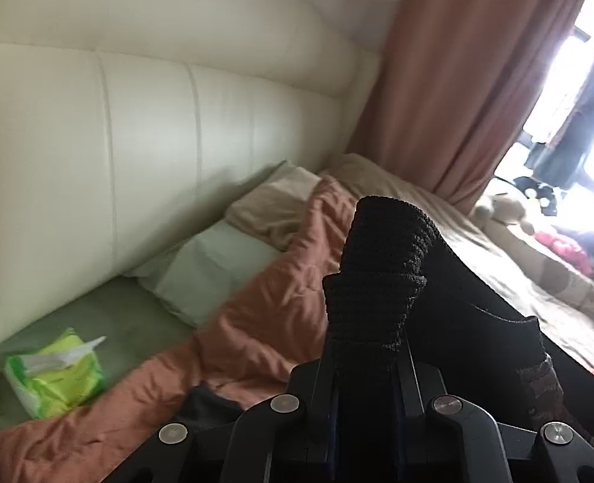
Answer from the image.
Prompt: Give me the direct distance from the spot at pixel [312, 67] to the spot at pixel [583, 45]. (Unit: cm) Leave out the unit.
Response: 172.8

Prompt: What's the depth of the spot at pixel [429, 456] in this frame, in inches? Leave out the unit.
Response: 2.4

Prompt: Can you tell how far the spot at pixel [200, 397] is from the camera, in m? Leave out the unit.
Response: 0.441

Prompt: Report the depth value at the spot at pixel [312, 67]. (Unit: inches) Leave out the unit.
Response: 39.9

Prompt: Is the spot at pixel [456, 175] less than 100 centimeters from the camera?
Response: nope

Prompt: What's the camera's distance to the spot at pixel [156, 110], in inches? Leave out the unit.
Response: 20.4

